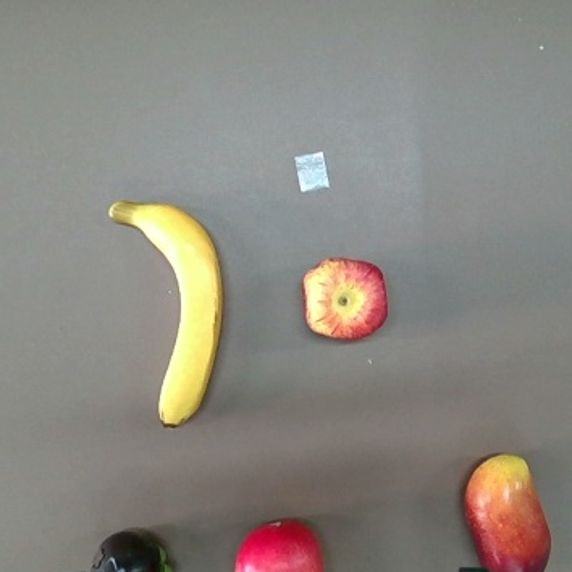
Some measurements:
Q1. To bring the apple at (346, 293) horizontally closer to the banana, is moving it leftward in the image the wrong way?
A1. no

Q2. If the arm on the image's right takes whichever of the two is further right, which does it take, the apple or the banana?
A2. the apple

